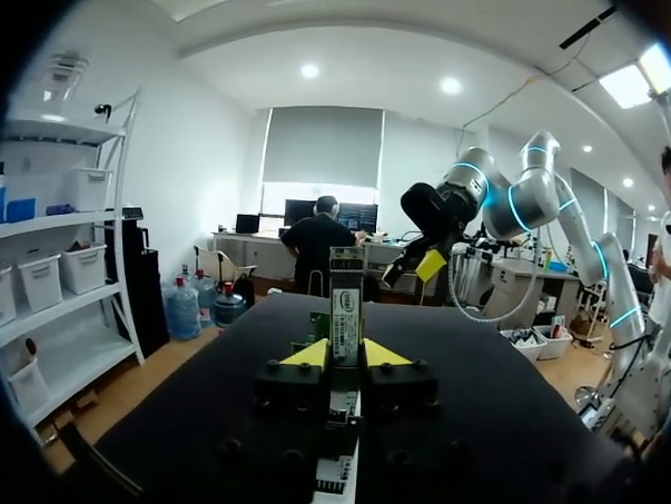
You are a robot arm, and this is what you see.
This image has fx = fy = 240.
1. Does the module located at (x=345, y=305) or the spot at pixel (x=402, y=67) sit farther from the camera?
the spot at pixel (x=402, y=67)
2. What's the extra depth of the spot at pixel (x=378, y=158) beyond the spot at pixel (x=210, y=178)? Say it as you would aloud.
fifty-two centimetres
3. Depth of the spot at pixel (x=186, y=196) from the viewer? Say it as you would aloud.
two hundred four centimetres
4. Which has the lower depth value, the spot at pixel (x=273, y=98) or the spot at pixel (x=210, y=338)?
the spot at pixel (x=210, y=338)
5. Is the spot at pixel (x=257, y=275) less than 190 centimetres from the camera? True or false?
false
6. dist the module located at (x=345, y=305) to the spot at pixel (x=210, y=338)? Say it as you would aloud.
one hundred ninety-one centimetres
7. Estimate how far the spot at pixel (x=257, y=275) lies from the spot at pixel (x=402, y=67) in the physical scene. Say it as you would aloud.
three hundred twenty-seven centimetres
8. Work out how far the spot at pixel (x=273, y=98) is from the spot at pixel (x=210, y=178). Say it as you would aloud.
one hundred thirty-five centimetres
